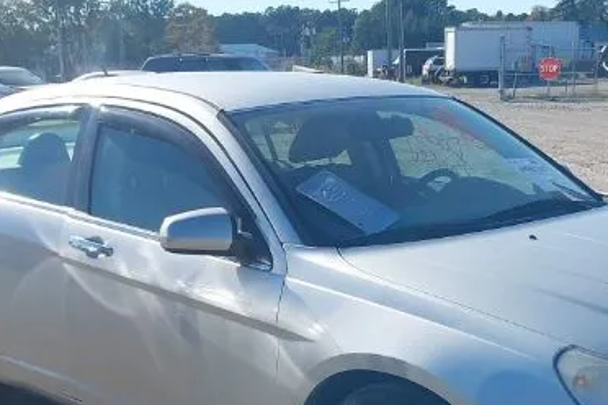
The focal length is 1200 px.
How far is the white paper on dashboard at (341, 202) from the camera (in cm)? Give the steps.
Edges: (306, 178), (388, 227)
Physical span: about 34.7 cm
Apparent span = sqrt((388 - 306)^2 + (227 - 178)^2) = 96 px
Depth = focal length * physical span / apparent span = 1200 * 34.7 / 96 = 433.8 cm
